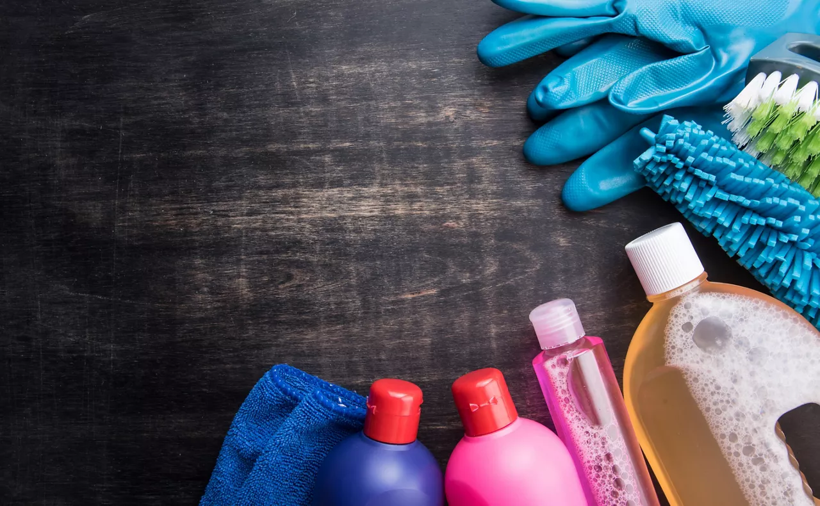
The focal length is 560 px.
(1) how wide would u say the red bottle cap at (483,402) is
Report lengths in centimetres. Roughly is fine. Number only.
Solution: 3
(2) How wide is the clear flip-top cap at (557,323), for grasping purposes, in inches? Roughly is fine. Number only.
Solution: 1
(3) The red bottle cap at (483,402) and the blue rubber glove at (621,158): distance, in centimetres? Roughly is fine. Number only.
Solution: 18
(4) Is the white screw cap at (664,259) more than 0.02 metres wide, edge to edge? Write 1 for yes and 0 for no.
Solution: 1
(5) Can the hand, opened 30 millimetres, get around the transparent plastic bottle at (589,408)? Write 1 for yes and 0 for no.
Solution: 0
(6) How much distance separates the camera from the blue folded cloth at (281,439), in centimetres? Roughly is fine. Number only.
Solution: 33
